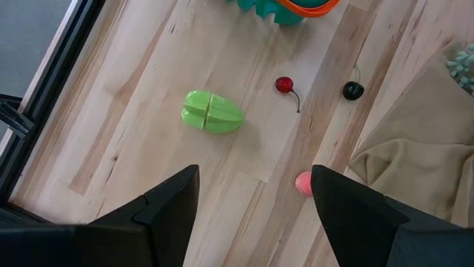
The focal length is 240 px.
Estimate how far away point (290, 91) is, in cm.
32.9
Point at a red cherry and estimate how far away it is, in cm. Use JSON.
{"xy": [284, 82], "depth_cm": 31.7}
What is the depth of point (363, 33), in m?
0.33
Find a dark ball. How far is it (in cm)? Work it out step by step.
Pixel: (352, 91)
Opposite edges: (353, 81), (353, 100)
Apparent span = 100 - 81 = 19 px
Real span ≈ 2.4 cm
Depth = focal length · real span / apparent span = 240 · 2.4 / 19 = 30.3 cm
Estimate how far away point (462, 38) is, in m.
0.33
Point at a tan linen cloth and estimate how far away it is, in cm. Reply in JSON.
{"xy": [412, 160], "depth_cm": 30.7}
